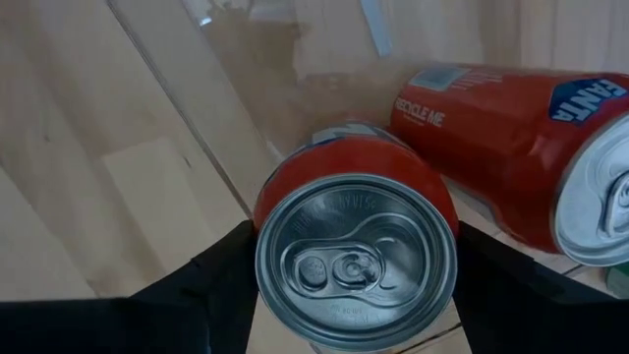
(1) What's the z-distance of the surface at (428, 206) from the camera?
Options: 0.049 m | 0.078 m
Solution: 0.078 m
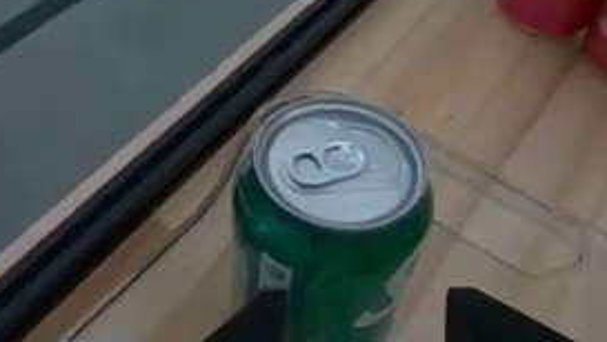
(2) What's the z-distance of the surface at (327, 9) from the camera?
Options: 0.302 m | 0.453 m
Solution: 0.453 m
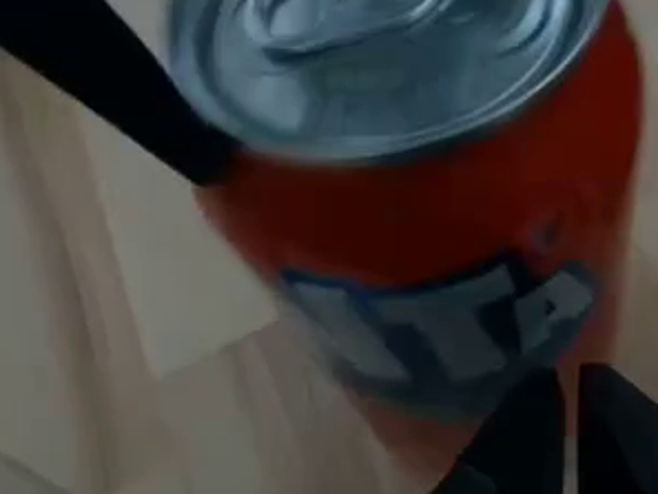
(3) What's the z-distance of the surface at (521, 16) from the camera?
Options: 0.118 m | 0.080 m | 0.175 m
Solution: 0.080 m
